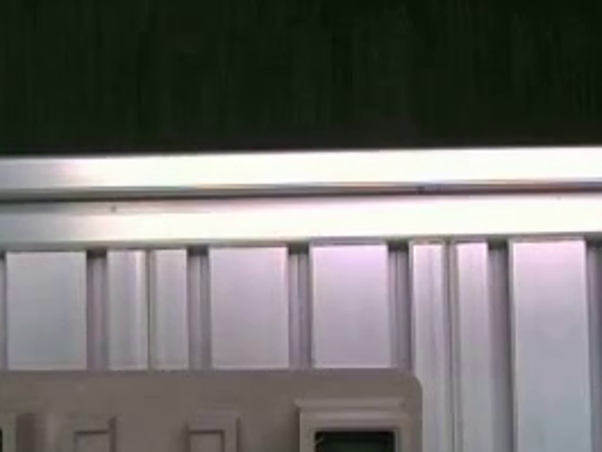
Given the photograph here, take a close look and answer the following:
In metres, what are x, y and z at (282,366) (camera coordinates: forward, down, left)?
(0.349, 0.055, 0.007)

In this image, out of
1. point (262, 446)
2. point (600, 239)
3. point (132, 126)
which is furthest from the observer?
point (132, 126)

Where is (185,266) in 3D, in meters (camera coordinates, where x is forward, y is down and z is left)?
(0.355, 0.016, 0.045)

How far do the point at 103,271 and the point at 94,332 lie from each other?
0.079 feet

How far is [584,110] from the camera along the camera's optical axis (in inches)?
46.24

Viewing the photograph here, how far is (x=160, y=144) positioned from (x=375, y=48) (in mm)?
306

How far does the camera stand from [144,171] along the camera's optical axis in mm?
357

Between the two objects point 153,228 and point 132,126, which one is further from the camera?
point 132,126

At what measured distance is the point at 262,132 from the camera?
1.175m

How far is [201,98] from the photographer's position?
1181mm

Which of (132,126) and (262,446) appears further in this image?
(132,126)

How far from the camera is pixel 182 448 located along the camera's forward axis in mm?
336

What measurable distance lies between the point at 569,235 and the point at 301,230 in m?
0.108

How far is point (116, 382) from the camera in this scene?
0.341 m

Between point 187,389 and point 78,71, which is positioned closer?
point 187,389

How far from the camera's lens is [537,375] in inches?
13.82

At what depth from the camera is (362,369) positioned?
35.0cm

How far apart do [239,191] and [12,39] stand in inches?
36.73

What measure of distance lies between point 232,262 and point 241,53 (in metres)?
0.865

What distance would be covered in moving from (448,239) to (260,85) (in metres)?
0.852

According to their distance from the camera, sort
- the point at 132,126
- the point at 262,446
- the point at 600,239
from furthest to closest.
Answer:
the point at 132,126 → the point at 600,239 → the point at 262,446

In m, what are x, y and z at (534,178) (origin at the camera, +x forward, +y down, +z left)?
(0.358, -0.019, -0.094)

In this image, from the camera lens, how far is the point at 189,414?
13.29 inches
